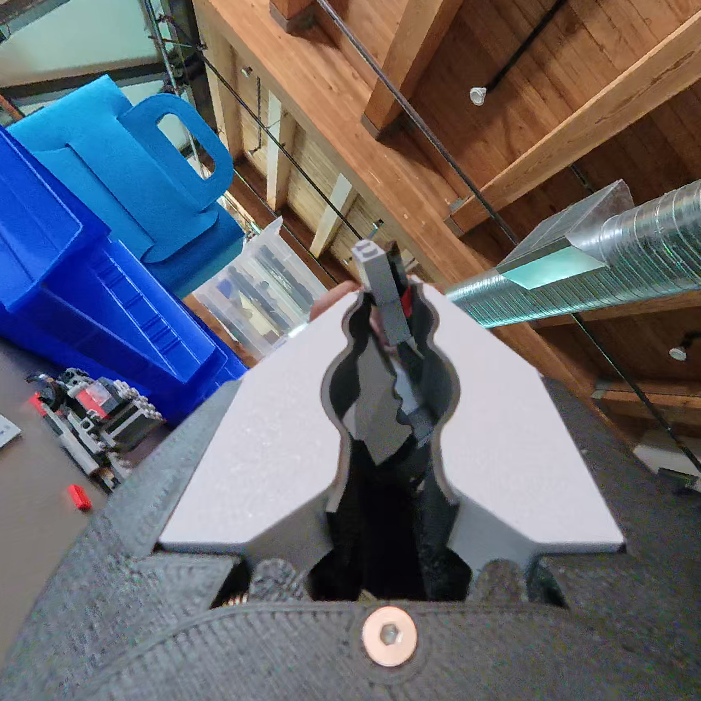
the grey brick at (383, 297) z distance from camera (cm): 14
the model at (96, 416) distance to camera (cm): 31
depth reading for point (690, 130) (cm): 220
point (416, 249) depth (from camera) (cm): 430
